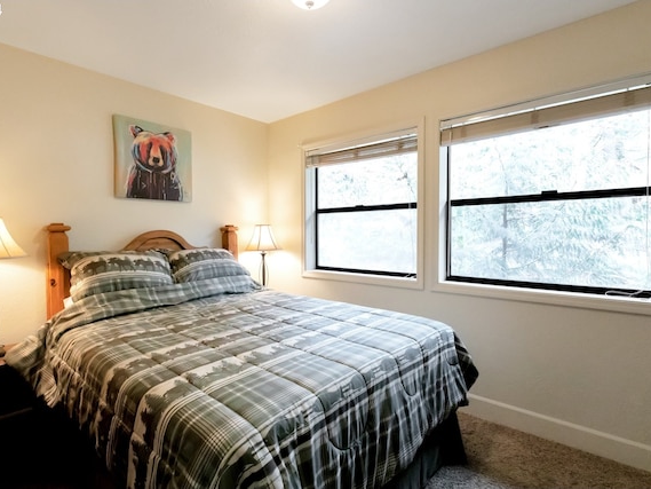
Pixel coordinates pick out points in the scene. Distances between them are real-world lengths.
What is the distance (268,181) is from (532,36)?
253 centimetres

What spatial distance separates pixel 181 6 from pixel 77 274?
1.63 metres

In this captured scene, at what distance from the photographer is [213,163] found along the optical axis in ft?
10.3

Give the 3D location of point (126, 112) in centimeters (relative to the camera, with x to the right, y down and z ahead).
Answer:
(-153, -101, 256)

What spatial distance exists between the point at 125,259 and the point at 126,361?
42.8 inches

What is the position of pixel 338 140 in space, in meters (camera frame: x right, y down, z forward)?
(0.11, -0.93, 3.03)

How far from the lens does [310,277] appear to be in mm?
3343

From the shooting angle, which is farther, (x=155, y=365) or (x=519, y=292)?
(x=519, y=292)

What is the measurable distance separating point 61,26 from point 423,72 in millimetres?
2316

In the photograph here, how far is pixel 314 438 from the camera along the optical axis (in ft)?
3.32

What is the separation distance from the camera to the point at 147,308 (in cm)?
203

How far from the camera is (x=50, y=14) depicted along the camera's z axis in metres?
1.78

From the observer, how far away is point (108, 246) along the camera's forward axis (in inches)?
98.2

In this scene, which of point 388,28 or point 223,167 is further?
point 223,167

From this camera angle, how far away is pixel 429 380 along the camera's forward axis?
1554mm

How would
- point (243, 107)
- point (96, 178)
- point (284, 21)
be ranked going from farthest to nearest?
point (243, 107), point (96, 178), point (284, 21)

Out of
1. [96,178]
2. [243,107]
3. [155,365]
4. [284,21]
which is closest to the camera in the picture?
[155,365]

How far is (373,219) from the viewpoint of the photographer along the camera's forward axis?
9.96 ft

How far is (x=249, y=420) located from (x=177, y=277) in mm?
1735

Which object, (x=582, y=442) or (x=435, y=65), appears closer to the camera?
(x=582, y=442)

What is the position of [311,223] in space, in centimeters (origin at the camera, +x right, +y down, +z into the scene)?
(-14, -21, 342)

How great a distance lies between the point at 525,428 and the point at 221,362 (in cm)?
198

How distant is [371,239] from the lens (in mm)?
3051
